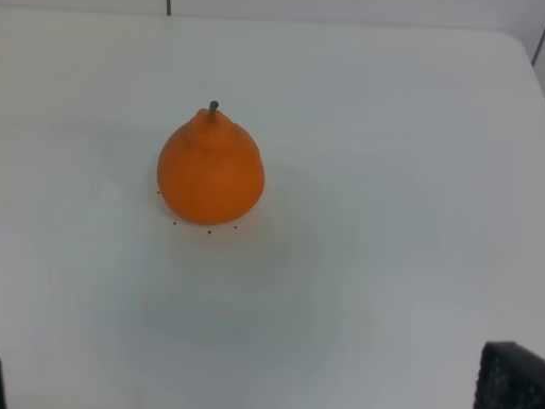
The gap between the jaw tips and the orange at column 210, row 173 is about 329mm.
